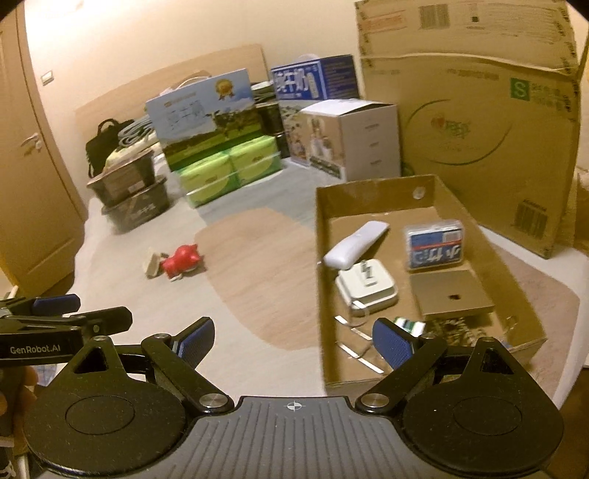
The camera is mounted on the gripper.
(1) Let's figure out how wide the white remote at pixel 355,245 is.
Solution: roughly 3.3 cm
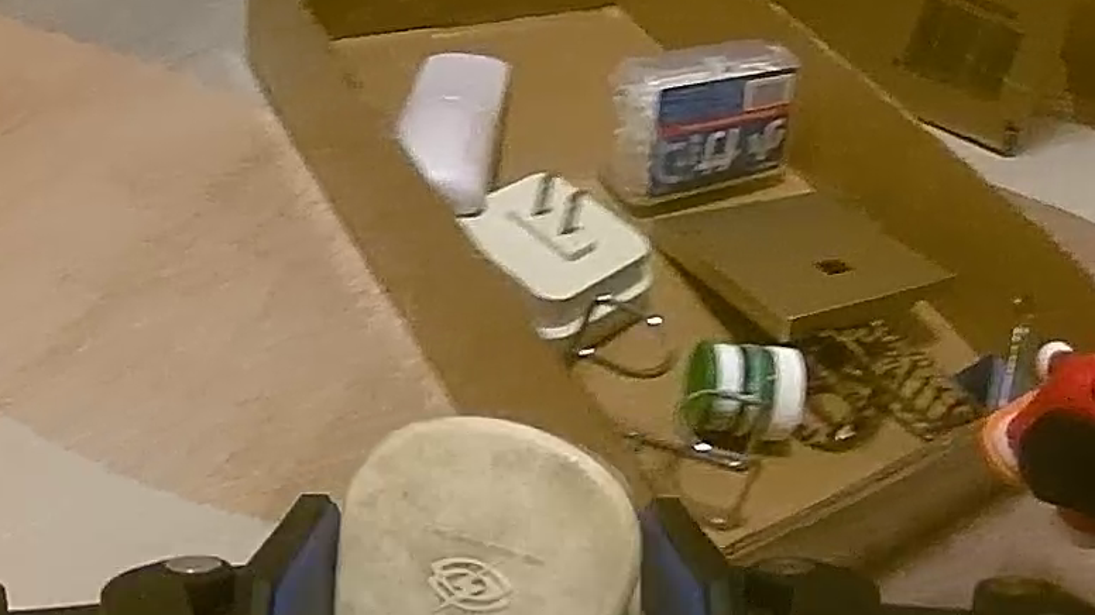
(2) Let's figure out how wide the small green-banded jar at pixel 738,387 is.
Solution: roughly 4.0 cm
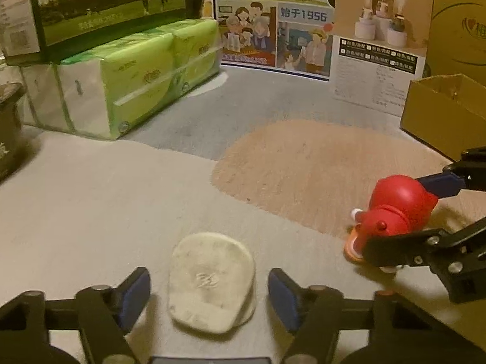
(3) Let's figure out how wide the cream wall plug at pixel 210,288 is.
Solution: roughly 4.3 cm
